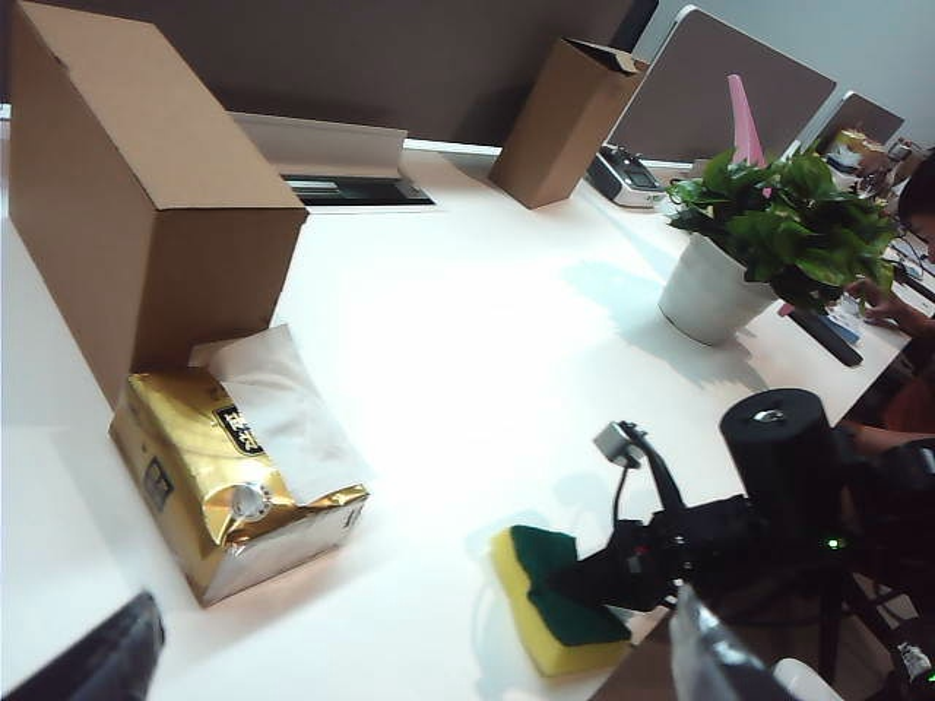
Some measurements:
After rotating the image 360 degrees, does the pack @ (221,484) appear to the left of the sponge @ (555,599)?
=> Yes
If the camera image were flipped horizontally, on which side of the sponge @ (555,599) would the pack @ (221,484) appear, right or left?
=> Right
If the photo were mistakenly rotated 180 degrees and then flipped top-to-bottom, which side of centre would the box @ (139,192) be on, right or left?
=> Right
